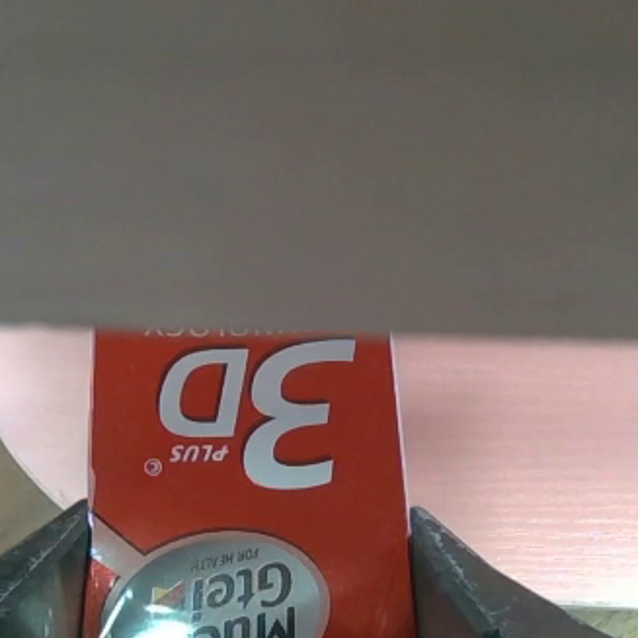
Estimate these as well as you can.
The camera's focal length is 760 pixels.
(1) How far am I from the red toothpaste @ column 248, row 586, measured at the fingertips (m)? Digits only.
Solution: 0.023
